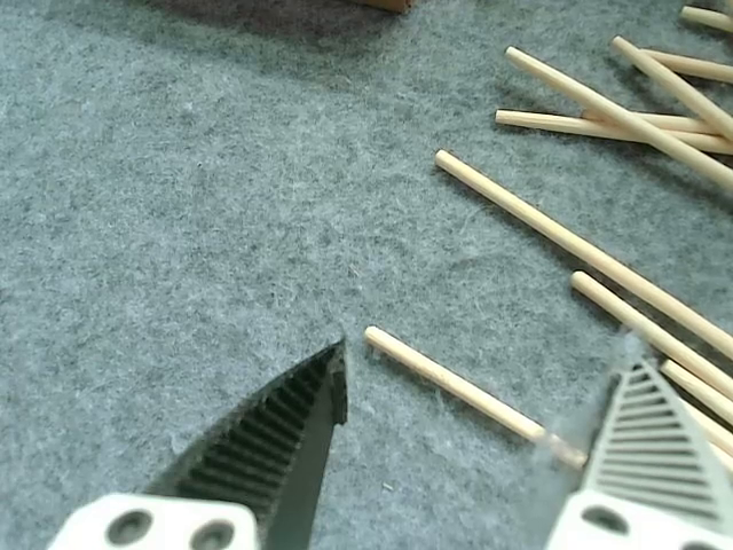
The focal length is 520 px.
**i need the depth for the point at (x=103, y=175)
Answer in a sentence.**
The estimated depth of the point at (x=103, y=175) from the camera is 21.1 cm.

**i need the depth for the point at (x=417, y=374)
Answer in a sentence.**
The estimated depth of the point at (x=417, y=374) from the camera is 17.2 cm.

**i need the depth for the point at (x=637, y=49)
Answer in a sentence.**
The estimated depth of the point at (x=637, y=49) from the camera is 18.9 cm.

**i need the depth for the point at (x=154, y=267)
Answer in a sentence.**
The estimated depth of the point at (x=154, y=267) from the camera is 19.6 cm.

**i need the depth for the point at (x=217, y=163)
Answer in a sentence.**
The estimated depth of the point at (x=217, y=163) from the camera is 20.7 cm.

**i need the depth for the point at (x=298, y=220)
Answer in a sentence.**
The estimated depth of the point at (x=298, y=220) from the camera is 19.5 cm.

